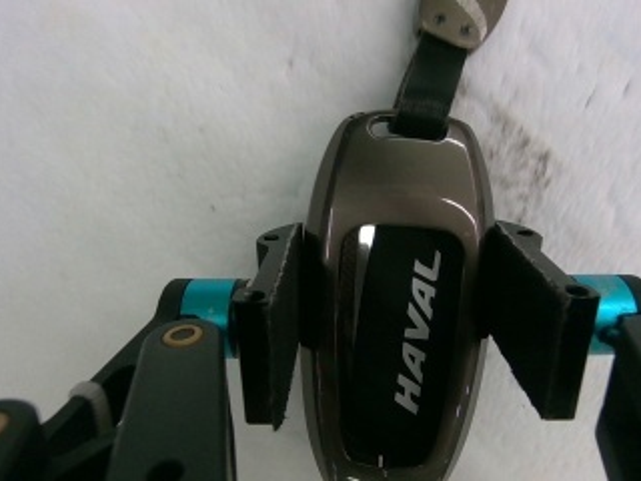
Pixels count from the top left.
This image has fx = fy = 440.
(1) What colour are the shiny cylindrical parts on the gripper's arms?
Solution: They are teal blue.
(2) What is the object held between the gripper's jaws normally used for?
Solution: Locking and unlocking a car
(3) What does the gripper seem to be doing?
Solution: It seems to be gripping a key fob, either to pick it up or to put it down.
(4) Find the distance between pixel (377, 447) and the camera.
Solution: Around 8.7cm.
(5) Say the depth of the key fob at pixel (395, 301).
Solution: Maybe 8.2cm.
